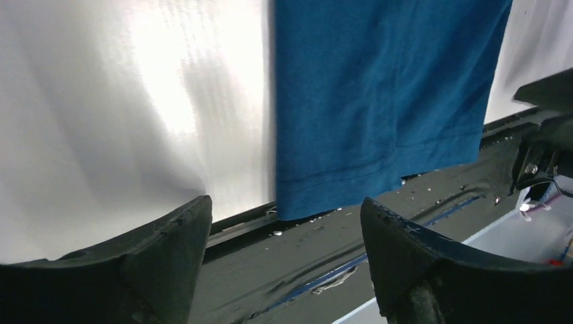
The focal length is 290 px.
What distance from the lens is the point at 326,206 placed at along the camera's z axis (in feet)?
0.588

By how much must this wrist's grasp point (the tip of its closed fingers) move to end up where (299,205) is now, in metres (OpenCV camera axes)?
(0.009, 0.005, 0.022)

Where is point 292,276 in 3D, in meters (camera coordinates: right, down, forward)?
(0.003, 0.081, 0.210)

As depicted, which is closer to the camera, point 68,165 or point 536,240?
point 68,165

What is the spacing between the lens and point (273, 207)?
178 millimetres

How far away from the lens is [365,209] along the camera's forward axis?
13.8cm

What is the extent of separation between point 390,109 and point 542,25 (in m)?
0.195

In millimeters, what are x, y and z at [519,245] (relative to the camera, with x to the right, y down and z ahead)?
(370, 128, 458)

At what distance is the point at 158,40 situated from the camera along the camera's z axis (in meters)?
0.116

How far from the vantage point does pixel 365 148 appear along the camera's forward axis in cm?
18.3

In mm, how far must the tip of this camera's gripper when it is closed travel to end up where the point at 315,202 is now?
32

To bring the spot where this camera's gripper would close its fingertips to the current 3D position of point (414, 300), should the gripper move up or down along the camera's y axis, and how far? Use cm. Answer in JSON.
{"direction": "down", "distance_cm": 2.0}

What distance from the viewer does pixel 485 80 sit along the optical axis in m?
0.227

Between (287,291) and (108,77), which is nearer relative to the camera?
(108,77)

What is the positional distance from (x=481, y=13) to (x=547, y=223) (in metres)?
0.467

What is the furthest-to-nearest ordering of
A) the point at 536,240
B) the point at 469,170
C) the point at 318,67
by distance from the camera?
1. the point at 536,240
2. the point at 469,170
3. the point at 318,67

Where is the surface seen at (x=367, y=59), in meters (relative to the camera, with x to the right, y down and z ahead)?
(0.046, -0.061, 0.167)

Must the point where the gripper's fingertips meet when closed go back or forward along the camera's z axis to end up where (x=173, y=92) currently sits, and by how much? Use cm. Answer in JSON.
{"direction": "back", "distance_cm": 2.3}

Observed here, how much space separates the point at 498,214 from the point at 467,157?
6.75 inches

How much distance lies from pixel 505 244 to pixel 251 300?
407 mm

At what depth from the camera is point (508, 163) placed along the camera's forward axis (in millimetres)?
321

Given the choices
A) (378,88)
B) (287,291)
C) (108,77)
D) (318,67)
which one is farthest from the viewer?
(287,291)

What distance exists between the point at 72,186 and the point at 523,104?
0.384m

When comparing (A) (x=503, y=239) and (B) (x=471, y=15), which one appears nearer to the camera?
(B) (x=471, y=15)

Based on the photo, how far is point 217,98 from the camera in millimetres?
137

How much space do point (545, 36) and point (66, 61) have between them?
0.367 metres

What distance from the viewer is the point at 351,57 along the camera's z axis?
0.161m
